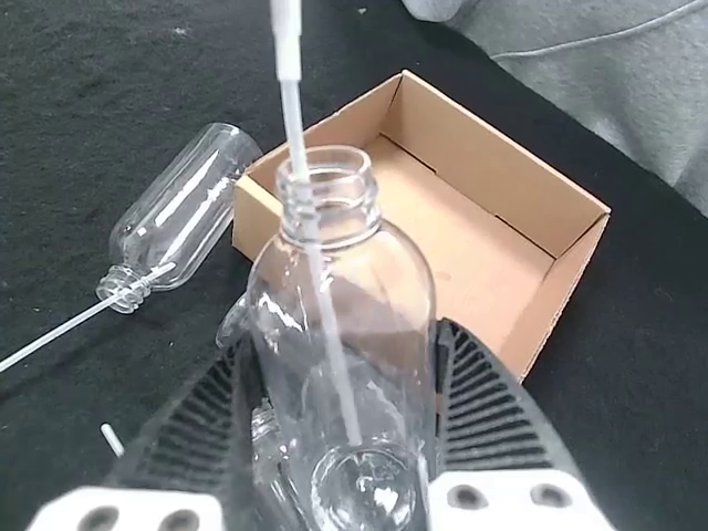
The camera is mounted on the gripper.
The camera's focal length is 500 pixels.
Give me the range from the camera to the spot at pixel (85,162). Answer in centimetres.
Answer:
28 cm
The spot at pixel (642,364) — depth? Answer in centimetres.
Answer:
30 cm
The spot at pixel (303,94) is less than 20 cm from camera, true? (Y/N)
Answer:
N
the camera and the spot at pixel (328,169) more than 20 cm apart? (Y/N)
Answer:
N
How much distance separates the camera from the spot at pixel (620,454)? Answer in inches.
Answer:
10 in
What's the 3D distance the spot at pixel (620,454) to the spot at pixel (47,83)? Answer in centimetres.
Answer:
39 cm
